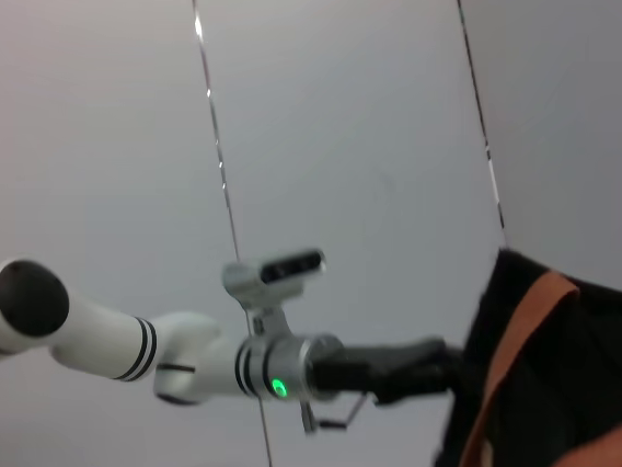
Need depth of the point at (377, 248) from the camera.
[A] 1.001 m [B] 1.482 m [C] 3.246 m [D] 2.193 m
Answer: A
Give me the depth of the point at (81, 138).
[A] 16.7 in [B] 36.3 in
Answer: B
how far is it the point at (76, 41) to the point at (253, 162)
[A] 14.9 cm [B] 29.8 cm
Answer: B
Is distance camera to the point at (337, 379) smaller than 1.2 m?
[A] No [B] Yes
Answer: B
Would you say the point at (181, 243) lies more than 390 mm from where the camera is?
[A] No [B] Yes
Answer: B
